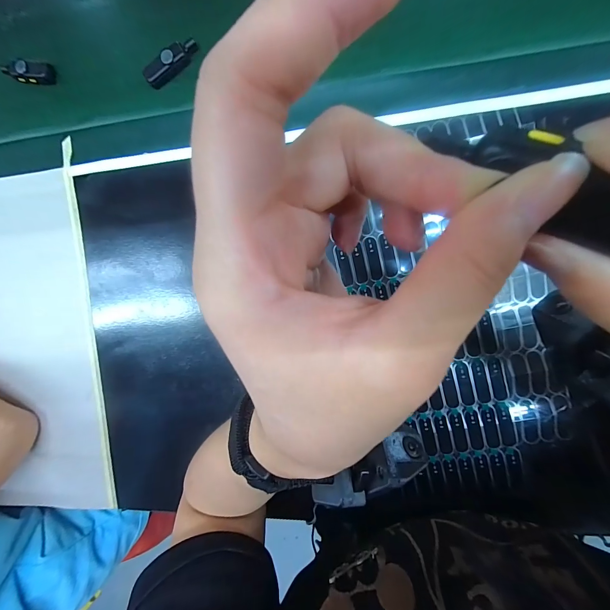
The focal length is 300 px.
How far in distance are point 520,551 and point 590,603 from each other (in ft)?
0.160

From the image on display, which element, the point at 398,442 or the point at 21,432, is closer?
the point at 398,442

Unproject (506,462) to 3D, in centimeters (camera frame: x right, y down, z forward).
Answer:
(17.7, 13.8, 26.1)

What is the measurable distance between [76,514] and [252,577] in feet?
1.430

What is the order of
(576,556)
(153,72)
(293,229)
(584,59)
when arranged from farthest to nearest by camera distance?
(153,72), (584,59), (576,556), (293,229)

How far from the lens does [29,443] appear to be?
323 mm

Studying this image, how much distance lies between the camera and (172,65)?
0.281 m

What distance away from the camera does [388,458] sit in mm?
139

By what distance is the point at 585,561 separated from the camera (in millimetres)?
169

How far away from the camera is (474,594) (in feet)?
0.554

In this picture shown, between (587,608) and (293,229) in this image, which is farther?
(587,608)

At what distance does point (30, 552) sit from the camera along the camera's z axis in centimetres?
40.0

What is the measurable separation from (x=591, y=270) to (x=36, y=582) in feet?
2.146

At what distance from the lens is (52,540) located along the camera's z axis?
41.5 centimetres

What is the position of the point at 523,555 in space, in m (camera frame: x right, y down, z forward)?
(0.136, 0.155, 0.185)

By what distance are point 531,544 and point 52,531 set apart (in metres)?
0.578

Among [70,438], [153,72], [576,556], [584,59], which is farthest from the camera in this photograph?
[70,438]

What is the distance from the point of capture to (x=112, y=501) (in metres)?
0.328

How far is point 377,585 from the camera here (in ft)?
0.573

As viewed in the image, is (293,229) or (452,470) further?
(452,470)

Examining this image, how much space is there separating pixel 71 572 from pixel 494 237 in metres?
0.653

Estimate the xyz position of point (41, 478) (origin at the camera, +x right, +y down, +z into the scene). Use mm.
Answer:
(-301, 198, 340)

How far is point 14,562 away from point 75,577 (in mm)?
89
